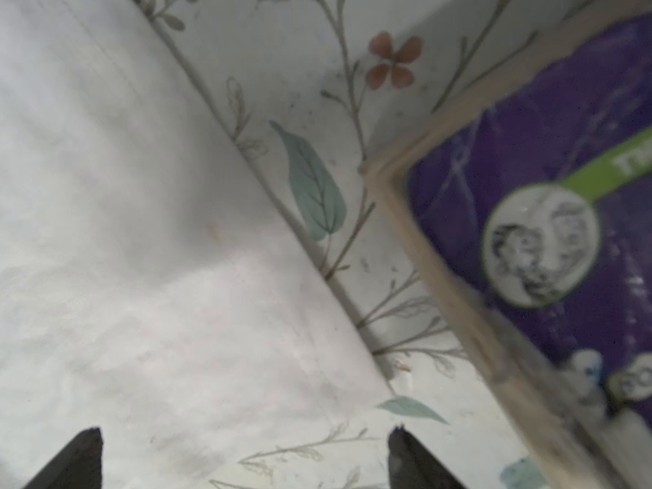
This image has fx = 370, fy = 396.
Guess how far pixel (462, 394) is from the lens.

~5.0 inches

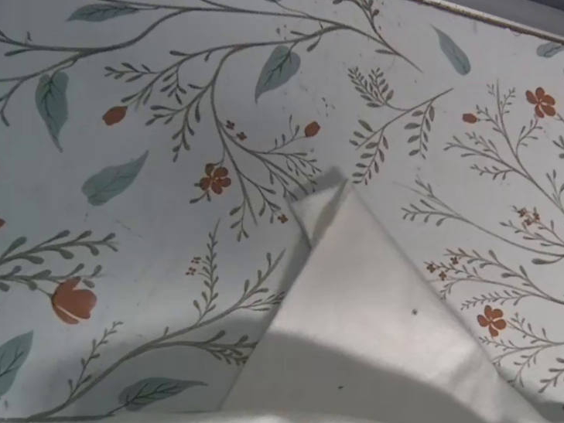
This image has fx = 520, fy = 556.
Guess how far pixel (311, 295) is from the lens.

~9.0 inches

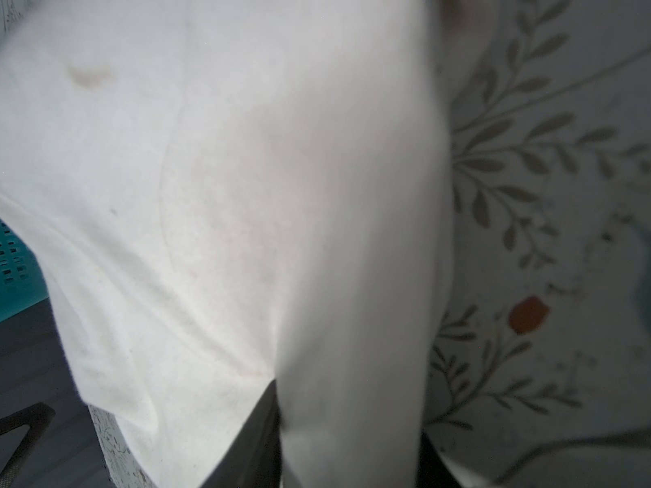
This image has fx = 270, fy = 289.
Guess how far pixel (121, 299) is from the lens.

~4.6 inches

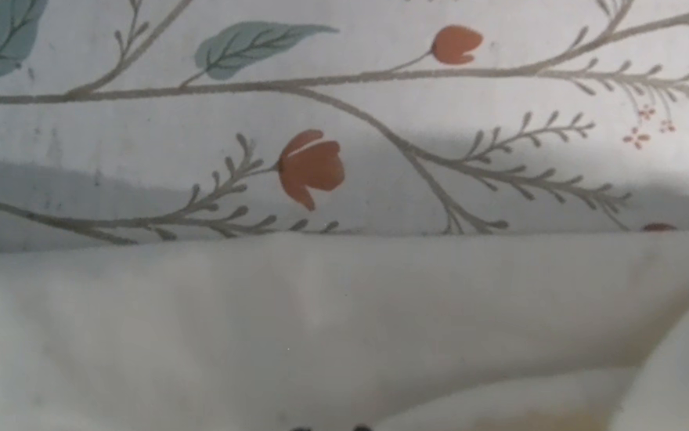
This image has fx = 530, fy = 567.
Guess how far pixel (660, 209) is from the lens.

~4.8 inches

